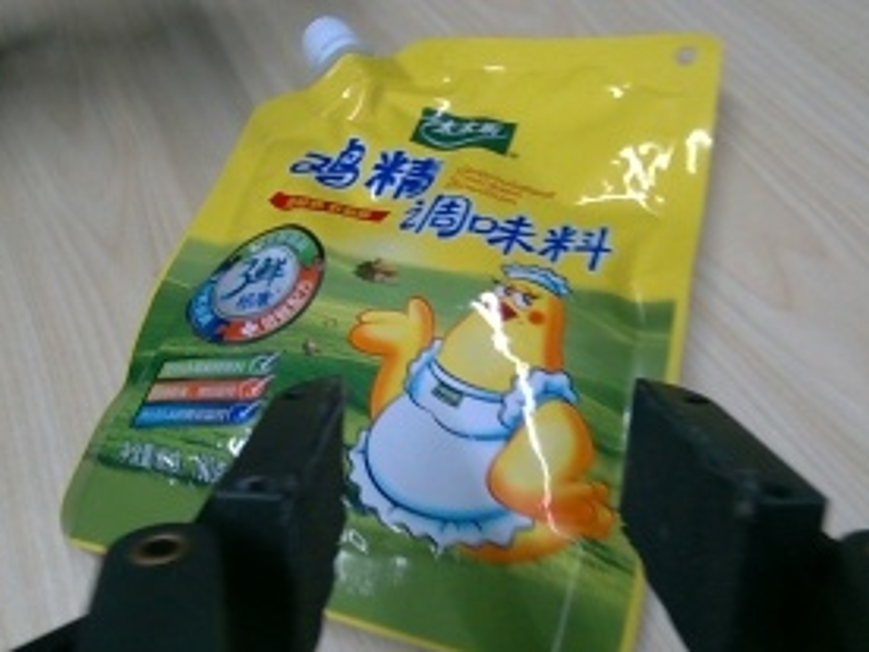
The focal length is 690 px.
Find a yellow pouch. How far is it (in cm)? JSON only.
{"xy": [439, 244], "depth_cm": 18.5}
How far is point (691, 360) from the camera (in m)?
0.186
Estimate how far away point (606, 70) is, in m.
0.223
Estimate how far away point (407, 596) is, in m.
0.146
